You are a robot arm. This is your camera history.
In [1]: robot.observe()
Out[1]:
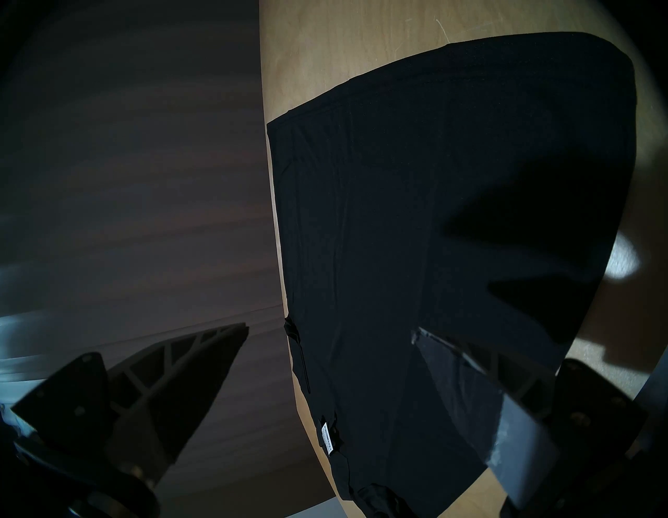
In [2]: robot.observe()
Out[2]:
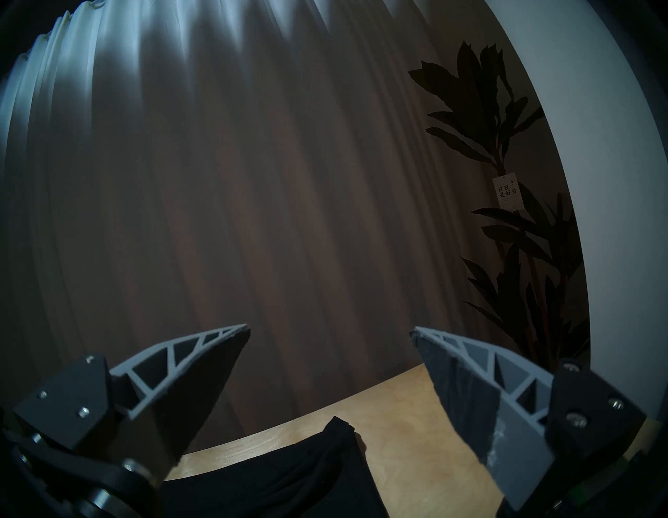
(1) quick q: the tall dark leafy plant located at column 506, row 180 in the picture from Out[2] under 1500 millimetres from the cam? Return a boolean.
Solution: true
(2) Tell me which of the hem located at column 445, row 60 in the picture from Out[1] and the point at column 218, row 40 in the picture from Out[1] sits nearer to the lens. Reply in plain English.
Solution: The hem located at column 445, row 60 in the picture from Out[1], it seems.
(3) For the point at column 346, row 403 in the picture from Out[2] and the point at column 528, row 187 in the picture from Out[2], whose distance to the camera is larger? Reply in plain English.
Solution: The point at column 528, row 187 in the picture from Out[2] is more distant.
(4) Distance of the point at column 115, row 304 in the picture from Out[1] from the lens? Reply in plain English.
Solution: The camera is 970 millimetres from the point at column 115, row 304 in the picture from Out[1].
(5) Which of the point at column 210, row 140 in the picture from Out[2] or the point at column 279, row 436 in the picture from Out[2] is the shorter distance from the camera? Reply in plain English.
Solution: The point at column 279, row 436 in the picture from Out[2] is the nearer one.
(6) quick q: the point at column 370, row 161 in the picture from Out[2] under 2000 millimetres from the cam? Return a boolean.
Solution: true
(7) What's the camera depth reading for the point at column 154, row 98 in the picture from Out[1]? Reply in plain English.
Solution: It's roughly 753 millimetres from the lens.
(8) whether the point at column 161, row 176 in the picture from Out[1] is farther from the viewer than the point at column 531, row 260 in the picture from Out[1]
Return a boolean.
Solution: true
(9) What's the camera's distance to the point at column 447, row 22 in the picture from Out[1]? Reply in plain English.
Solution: It's roughly 116 millimetres from the lens.
